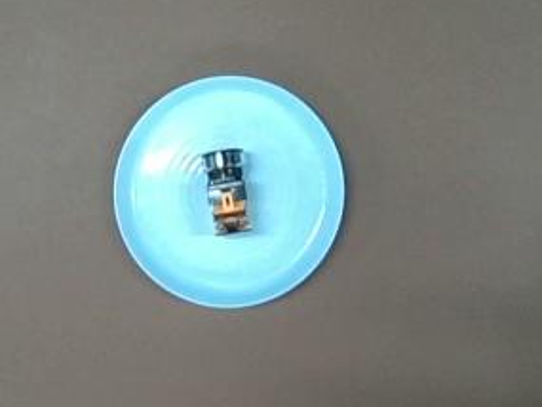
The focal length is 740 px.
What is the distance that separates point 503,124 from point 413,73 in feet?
0.268

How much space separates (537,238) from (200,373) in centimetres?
29.4

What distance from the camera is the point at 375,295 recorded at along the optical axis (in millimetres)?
615

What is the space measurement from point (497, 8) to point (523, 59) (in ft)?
0.149

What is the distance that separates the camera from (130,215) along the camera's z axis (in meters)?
0.601

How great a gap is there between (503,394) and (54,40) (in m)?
0.473

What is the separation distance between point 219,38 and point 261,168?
0.366 ft

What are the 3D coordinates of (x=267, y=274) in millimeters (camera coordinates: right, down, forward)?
(-4, 59, 606)

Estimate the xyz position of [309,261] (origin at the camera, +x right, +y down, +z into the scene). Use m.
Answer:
(0.029, 0.048, 0.603)

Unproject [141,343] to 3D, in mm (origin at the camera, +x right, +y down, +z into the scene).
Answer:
(-110, 119, 613)

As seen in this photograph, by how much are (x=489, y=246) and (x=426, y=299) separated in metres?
0.065

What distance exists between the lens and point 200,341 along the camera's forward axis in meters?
0.614

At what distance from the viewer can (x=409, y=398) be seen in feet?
2.013

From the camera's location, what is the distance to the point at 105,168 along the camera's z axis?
614mm

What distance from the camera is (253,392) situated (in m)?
0.613

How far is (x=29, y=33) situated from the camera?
615 mm

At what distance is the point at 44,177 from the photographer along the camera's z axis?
0.614 m

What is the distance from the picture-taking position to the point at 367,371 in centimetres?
61.4
